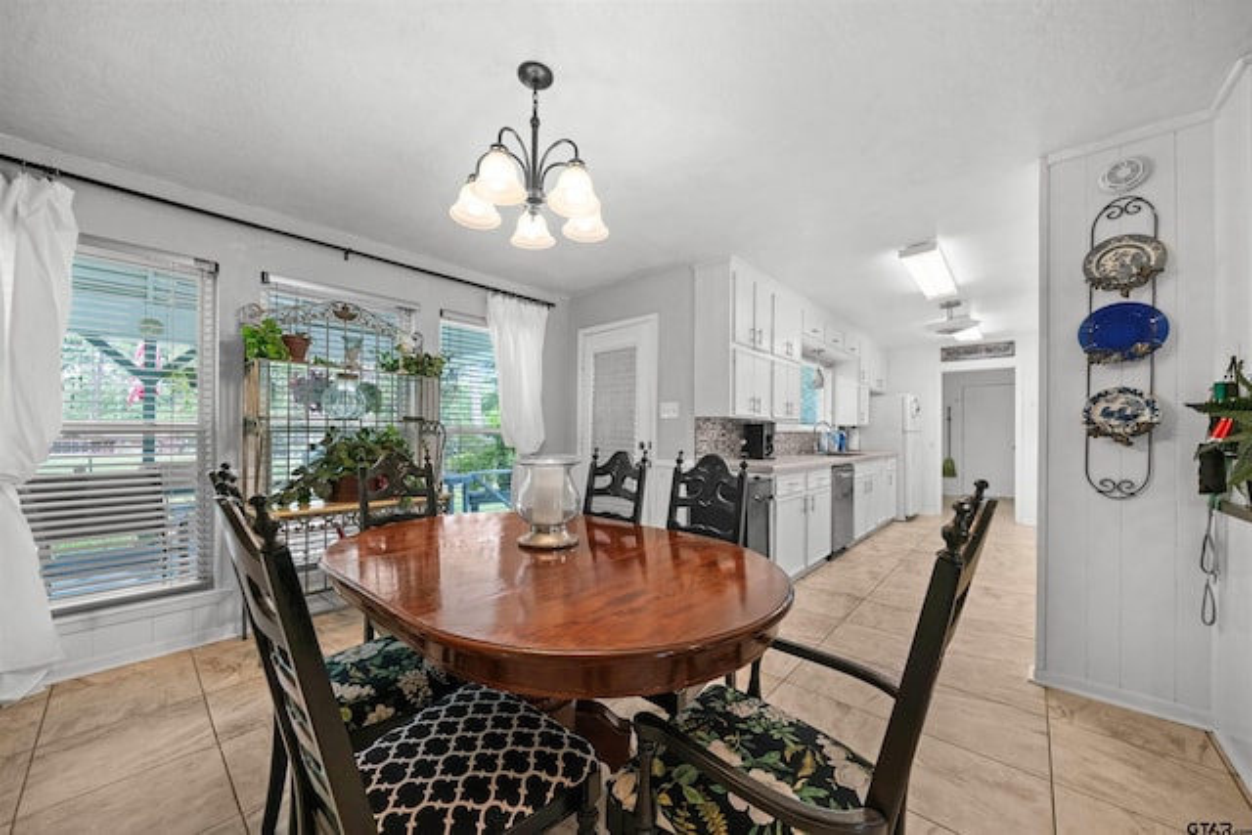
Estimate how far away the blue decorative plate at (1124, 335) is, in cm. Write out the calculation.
Edges: (1077, 336), (1170, 327)
Actual size ≈ 40.1 cm
Size in pixels = √((1170 - 1077)² + (336 - 327)²) = 93 px
Focal length ≈ 500 px
Distance from the camera = focal length · actual size / size in pixels = 500 · 40.1 / 93 = 215.6 cm
